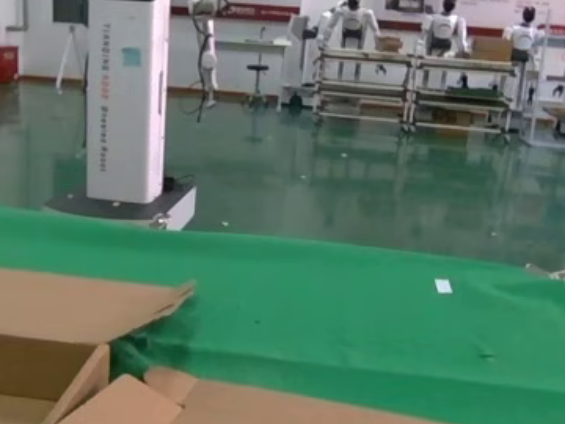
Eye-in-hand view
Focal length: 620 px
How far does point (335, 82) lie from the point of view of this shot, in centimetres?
roughly 630.3 centimetres
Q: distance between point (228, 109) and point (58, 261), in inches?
roughly 228.8 inches
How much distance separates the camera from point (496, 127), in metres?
roughly 6.199 metres
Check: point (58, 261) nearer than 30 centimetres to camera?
no
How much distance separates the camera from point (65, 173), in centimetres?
roughly 396.6 centimetres
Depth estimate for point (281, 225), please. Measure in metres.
roughly 3.385 metres
